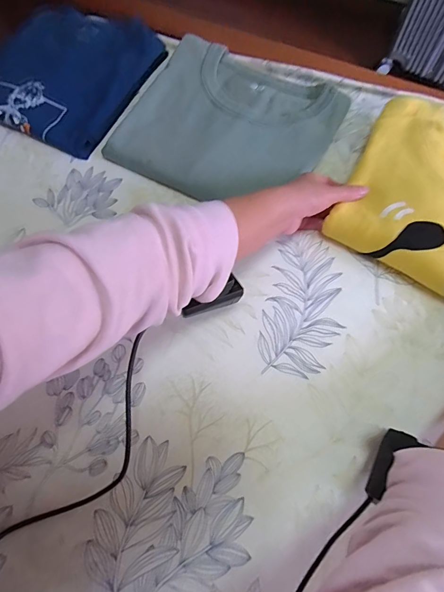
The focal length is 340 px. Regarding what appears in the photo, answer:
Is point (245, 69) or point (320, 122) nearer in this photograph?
point (320, 122)

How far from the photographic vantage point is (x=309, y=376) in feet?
1.26

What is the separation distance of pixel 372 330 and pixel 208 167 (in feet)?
0.98

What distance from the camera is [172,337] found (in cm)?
40.2

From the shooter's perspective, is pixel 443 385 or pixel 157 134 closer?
pixel 443 385

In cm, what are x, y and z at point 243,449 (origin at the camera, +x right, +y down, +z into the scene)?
(2.2, 16.1, 36.0)

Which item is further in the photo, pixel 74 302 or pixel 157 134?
pixel 157 134

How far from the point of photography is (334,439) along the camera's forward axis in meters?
0.36

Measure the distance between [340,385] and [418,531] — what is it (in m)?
0.16

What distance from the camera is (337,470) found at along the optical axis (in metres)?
0.35

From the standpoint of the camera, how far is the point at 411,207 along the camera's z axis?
0.40 m

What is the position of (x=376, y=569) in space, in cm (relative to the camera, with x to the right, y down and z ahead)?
(10.3, 18.3, 22.8)

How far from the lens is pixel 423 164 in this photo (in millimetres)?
425

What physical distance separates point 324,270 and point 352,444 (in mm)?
203

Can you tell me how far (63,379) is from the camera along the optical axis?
388mm

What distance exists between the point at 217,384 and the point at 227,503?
0.384 feet

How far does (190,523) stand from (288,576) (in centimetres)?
10.2

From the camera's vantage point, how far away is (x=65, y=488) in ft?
1.16

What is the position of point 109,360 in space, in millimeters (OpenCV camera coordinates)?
(-131, 75, 397)

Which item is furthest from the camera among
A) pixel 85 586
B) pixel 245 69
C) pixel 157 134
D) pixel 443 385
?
pixel 245 69

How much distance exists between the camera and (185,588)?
12.66 inches

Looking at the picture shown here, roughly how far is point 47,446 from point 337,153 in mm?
533

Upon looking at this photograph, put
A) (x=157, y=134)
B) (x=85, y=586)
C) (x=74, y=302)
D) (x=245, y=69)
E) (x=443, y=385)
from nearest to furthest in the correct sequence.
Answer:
1. (x=74, y=302)
2. (x=85, y=586)
3. (x=443, y=385)
4. (x=157, y=134)
5. (x=245, y=69)
